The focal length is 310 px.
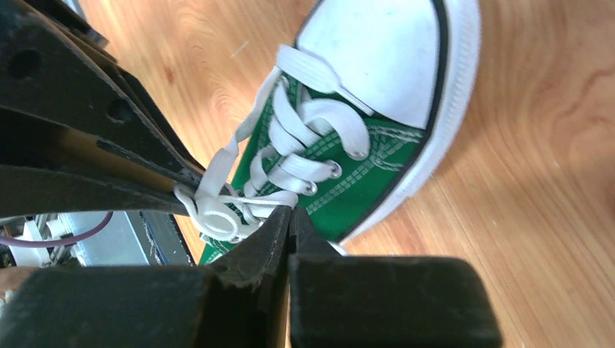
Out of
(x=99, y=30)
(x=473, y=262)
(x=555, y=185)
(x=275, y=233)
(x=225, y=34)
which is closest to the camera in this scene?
(x=275, y=233)

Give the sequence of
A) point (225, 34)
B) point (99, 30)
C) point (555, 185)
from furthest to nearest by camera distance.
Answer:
point (99, 30) → point (225, 34) → point (555, 185)

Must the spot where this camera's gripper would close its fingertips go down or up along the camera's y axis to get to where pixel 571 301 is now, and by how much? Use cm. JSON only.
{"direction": "down", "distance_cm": 3.9}

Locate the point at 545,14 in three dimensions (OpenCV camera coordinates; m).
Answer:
(0.091, -0.060, 0.116)

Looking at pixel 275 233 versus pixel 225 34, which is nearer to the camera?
pixel 275 233

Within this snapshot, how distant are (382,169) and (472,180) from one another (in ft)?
0.149

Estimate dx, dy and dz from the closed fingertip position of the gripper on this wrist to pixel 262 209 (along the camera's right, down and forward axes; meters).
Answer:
(-0.015, 0.000, 0.006)

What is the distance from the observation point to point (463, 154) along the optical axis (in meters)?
0.147

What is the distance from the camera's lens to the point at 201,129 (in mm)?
281

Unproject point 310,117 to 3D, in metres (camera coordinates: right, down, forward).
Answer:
(0.003, -0.024, 0.138)

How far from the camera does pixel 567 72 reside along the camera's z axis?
116 mm

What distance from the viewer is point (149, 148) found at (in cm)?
11.6

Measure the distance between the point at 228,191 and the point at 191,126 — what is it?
0.160 meters

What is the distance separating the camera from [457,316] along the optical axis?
30 millimetres

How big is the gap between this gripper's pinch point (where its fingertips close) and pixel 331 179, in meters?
0.024

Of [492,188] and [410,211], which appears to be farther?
[410,211]

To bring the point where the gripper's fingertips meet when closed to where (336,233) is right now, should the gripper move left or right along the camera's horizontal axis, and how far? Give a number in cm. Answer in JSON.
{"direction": "right", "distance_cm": 2.4}

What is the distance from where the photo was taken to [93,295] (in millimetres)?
32

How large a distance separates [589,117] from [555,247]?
5.6 centimetres

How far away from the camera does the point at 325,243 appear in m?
0.095

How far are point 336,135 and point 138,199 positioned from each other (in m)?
0.085

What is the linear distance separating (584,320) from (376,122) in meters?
0.124

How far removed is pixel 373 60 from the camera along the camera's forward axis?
0.120 metres

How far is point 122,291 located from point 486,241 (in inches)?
6.35

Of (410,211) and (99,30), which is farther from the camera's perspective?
(99,30)

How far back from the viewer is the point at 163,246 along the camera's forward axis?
1.313 feet

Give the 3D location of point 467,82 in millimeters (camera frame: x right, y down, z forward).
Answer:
(63, -35, 119)
